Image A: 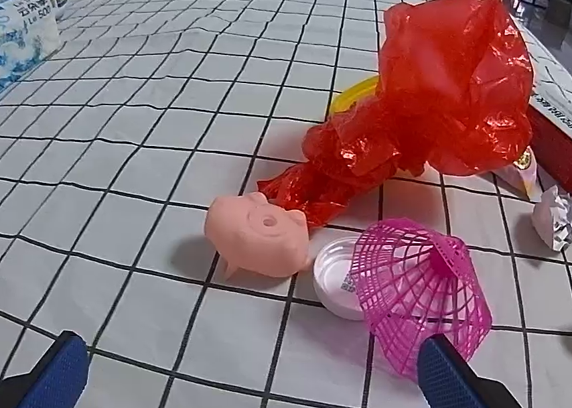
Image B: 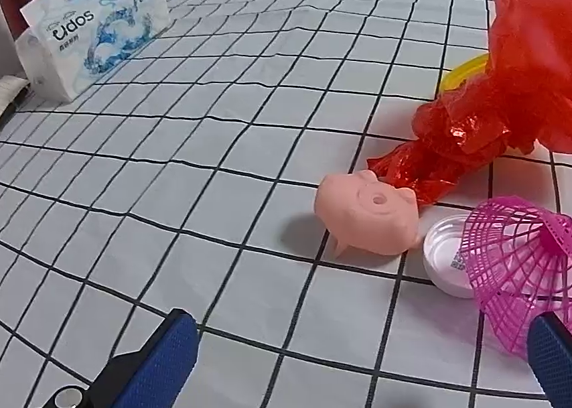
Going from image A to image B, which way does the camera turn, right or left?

left

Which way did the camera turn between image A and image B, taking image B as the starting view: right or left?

right

